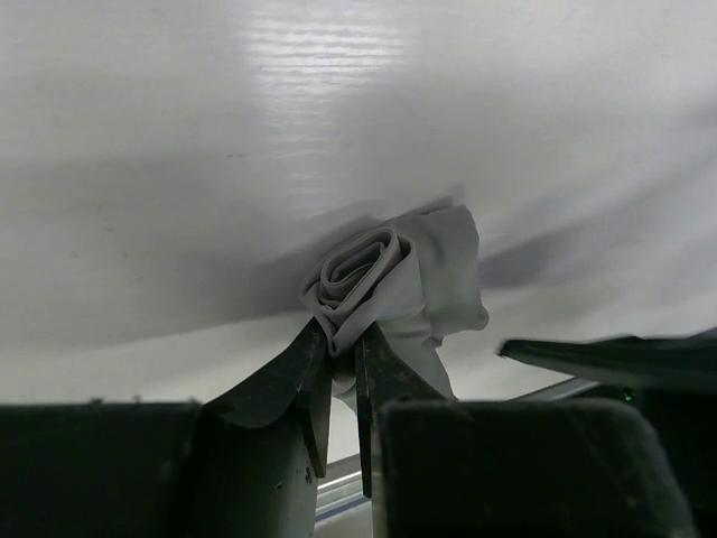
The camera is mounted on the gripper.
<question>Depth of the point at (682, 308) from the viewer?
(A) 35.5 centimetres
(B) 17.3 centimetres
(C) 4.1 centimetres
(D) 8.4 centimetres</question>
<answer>A</answer>
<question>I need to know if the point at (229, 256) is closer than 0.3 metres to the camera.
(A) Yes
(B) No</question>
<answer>A</answer>
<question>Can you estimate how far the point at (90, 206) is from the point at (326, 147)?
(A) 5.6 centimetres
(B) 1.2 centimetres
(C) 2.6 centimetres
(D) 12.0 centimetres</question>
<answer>A</answer>
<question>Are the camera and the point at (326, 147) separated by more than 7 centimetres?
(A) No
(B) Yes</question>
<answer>B</answer>
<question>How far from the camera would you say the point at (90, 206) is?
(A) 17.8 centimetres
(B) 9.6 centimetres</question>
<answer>B</answer>
